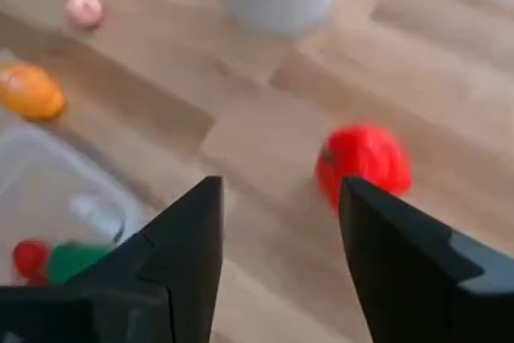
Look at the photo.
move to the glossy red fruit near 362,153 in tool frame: right 6.3 cm, down 6.1 cm, forward 15.6 cm
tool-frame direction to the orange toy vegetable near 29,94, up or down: down
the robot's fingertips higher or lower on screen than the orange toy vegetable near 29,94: lower
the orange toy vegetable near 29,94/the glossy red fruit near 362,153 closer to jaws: glossy red fruit
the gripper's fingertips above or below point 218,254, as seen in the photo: above
